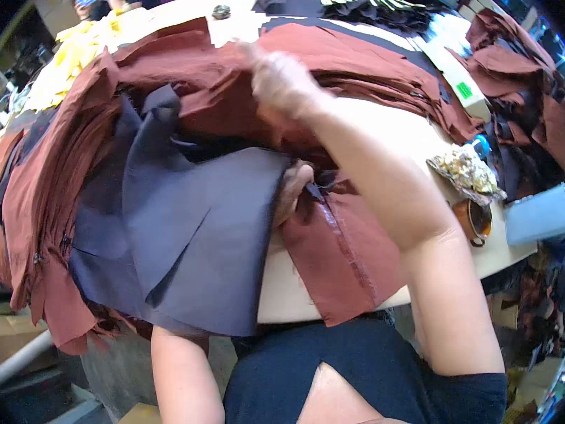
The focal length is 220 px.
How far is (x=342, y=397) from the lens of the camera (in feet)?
0.496

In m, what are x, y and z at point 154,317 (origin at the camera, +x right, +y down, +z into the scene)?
(-0.169, 0.135, 0.222)

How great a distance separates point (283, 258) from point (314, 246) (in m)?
0.047

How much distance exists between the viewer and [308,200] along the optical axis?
0.321m

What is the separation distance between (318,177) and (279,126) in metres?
0.097

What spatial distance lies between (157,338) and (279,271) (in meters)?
0.196

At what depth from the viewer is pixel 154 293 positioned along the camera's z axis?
0.231 m

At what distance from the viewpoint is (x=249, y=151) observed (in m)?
0.287

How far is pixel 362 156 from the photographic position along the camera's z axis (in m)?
0.187

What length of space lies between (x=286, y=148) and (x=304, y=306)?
229 millimetres

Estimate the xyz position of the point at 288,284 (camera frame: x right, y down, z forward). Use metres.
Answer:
(0.008, 0.103, 0.294)

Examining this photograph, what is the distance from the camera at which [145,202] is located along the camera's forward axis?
10.31 inches

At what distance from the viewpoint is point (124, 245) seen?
0.247 m

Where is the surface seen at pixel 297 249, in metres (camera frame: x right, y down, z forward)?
(0.022, 0.053, 0.305)

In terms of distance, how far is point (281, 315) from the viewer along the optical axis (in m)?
0.284

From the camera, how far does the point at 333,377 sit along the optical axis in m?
0.182
